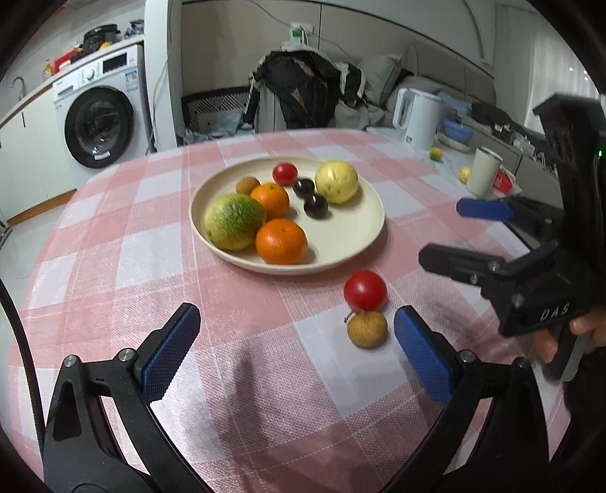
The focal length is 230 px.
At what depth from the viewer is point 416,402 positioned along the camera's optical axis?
0.358 feet

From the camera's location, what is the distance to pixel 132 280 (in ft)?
0.558

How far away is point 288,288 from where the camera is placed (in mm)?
179

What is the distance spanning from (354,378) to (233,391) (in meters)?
0.077

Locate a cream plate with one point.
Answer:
(364,242)

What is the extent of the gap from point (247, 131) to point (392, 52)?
1468mm

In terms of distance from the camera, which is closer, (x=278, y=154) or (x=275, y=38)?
(x=278, y=154)

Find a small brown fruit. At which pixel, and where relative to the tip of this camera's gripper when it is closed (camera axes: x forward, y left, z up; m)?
[366,327], offset (0.002, -0.044, -0.021)

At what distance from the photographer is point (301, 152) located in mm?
387

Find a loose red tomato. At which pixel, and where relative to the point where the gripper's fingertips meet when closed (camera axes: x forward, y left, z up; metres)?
(365, 289), offset (0.020, -0.047, -0.001)

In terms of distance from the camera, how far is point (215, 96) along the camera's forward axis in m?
1.384

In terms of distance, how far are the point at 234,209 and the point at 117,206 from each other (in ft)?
0.718

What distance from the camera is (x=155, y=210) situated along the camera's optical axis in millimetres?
248

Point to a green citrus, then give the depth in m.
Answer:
(233,221), 0.171 m

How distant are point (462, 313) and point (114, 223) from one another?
1.284ft

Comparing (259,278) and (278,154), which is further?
(278,154)

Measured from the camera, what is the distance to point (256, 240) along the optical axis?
179mm

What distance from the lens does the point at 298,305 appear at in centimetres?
16.8

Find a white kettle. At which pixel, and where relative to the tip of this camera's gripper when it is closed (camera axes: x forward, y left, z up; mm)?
[416,117], offset (549, -432, 466)

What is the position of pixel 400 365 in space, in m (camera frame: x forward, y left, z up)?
(0.131, -0.072, -0.088)

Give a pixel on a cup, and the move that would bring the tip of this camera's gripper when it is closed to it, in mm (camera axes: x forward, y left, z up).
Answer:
(481,171), offset (323, -492, 207)

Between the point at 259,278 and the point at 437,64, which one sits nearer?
the point at 259,278

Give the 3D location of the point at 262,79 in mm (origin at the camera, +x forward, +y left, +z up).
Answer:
(915, 162, 747)
